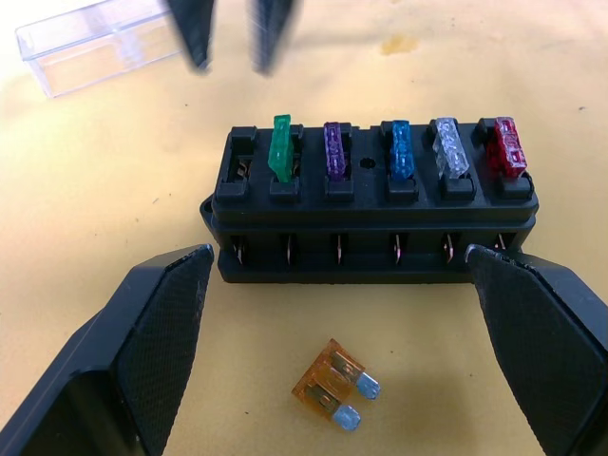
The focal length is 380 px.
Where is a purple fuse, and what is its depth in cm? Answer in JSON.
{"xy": [334, 151], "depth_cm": 11.0}
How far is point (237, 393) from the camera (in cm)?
10.4
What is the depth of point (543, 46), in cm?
18.8
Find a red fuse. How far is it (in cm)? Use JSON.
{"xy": [505, 154], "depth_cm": 10.3}
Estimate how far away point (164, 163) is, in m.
0.160
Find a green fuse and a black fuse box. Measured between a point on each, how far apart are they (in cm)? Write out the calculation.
Green fuse: pixel (281, 146), depth ≈ 10.8 cm
Black fuse box: pixel (368, 228), depth ≈ 10.8 cm
Gap across the image ≈ 3.4 cm
Depth gap = 10.8 − 10.8 = 0.0 cm
Straight-line distance = √(gap across the image² + depth gap²) = √(3.4² + 0.0²) = 3.4 cm
